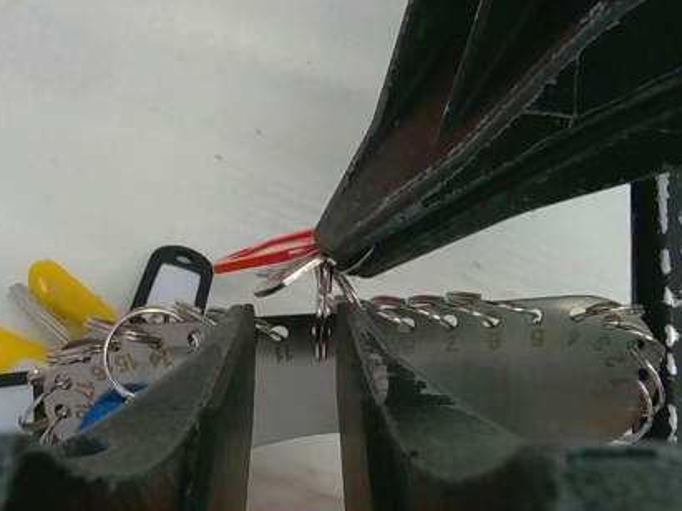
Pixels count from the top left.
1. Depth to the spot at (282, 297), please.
Estimated at 22.4 cm.
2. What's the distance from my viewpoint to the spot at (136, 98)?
Around 24.8 cm.
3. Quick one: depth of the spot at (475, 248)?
25.5 cm from the camera.
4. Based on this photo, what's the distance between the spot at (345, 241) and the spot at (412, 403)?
Approximately 4.8 cm.
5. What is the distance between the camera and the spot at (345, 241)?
Approximately 13.1 cm.
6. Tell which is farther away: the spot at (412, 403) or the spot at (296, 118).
It's the spot at (296, 118).
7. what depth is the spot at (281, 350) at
It's about 14.4 cm away.
